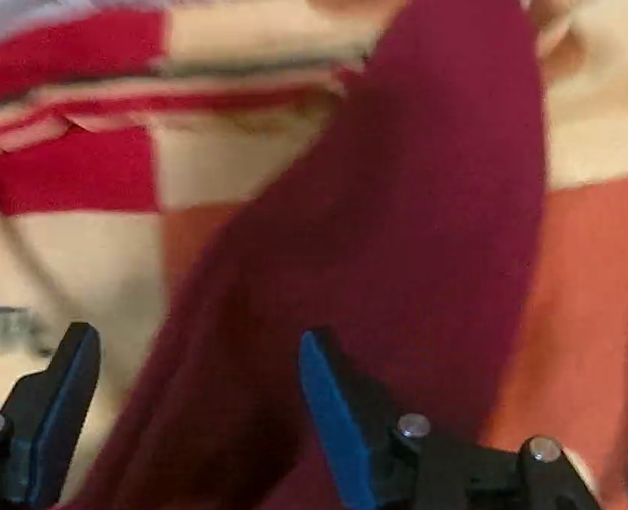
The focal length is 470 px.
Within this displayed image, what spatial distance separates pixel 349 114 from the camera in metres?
0.158

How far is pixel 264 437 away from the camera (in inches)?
4.81

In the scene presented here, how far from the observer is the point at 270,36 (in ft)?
0.584

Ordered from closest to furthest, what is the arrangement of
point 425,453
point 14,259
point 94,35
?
point 425,453
point 14,259
point 94,35

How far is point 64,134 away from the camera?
0.531ft

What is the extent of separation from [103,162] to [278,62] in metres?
0.083

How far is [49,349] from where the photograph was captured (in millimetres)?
127

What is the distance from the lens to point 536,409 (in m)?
0.132

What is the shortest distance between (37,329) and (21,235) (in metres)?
0.038

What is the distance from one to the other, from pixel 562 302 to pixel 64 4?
226mm

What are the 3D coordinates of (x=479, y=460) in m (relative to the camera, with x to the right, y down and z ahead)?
(0.034, 0.040, 0.081)

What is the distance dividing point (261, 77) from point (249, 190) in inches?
2.03

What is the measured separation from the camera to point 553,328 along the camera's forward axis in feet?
0.462

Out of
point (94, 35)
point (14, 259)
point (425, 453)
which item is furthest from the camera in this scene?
point (94, 35)

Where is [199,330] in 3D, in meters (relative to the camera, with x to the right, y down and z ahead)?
(-0.032, 0.022, 0.130)

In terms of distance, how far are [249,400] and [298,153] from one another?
9.4 centimetres

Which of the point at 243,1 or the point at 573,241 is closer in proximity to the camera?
the point at 573,241

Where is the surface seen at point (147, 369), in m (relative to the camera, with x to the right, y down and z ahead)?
(-0.047, 0.034, 0.126)

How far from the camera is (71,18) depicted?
15.5cm

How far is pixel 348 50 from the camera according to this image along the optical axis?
0.185m

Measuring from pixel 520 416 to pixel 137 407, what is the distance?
11.6cm

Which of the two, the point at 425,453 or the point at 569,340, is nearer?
the point at 425,453
